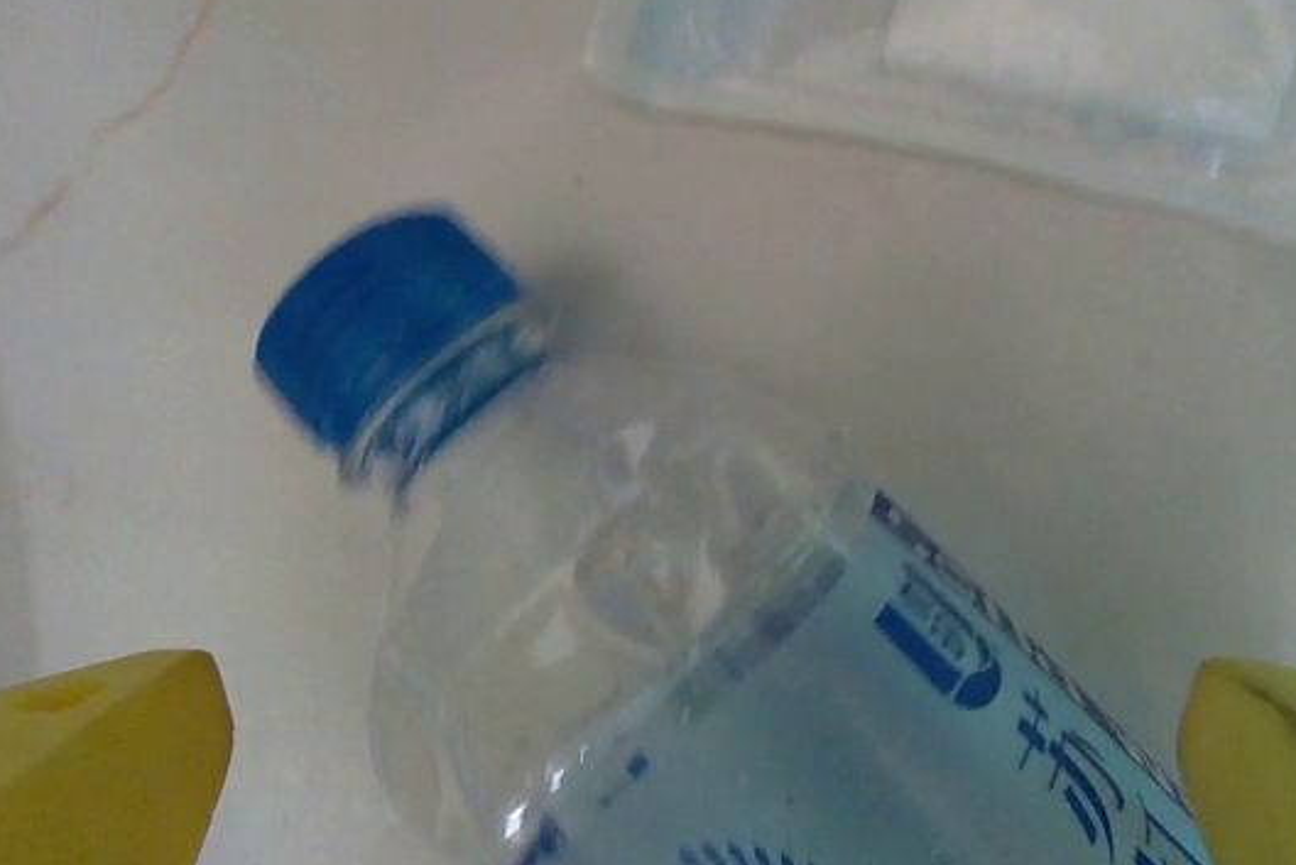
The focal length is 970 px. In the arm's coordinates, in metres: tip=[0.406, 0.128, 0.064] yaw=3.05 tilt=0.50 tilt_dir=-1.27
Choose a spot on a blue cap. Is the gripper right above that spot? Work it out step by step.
Blue cap: at (361, 332)
Spot straight below the gripper: (770, 584)
Offset right in the image ≈ -0.042 m
Offset up in the image ≈ 0.036 m
Image right, in the arm's axes = (cos(yaw), sin(yaw)) = (cos(3.05), sin(3.05)) = (-0.996, 0.091)
Image up, in the arm's axes = (-sin(yaw), cos(yaw)) = (-0.091, -0.996)
Move = offset right × image right + offset up × image up = -0.042 × (-0.996, 0.091) + 0.036 × (-0.091, -0.996) = (0.039, -0.040) m
Target = tip + move = (0.406, 0.128) + (0.039, -0.040) = (0.445, 0.088) m
Length of the move = √(0.039² + (-0.040)²) = 0.056 m
Lined up (within 0.02 m)? 0.056 ≥ 0.02, so no
